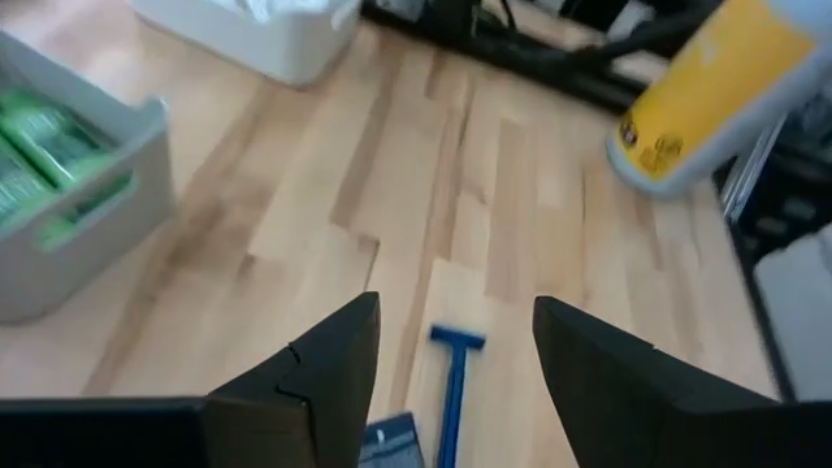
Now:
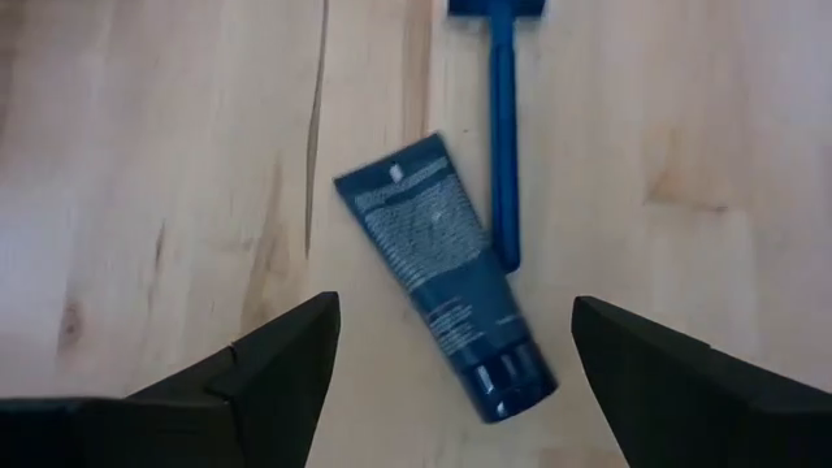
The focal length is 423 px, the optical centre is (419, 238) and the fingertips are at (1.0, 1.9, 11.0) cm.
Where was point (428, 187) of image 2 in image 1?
[401, 450]
